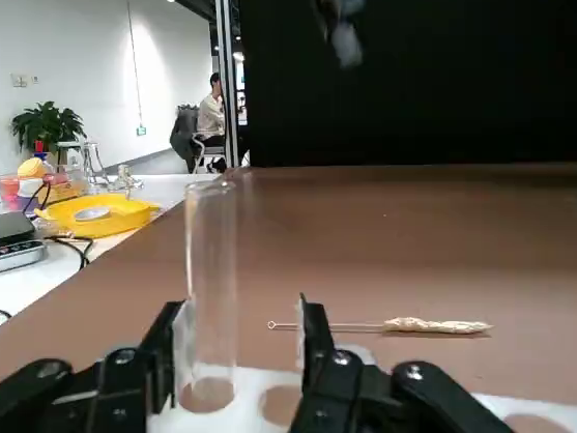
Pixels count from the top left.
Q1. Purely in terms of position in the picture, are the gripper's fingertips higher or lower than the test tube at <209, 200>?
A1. Lower.

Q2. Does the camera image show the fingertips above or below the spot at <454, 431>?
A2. Above.

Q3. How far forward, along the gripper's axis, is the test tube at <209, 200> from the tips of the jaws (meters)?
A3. Around 0.010 meters.

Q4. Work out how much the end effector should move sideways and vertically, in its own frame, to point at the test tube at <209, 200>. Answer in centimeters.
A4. Left: 1.5 centimeters / up: 4.5 centimeters.

